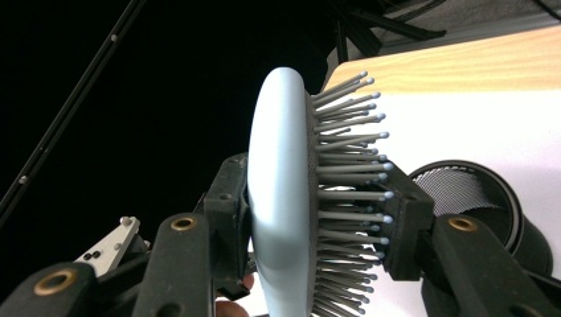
### Depth estimate for the point at (x=394, y=95), please.
430 millimeters

### Depth reading at the point at (x=205, y=155)?
1196 millimeters

### From the point at (x=475, y=52), how far is the point at (x=220, y=151)?
1002 millimeters

### Along the viewing direction, how far away is the point at (x=291, y=177)?
74 millimeters

### Let me know whether the point at (x=475, y=52) is farther from the camera than 160 millimeters.
Yes

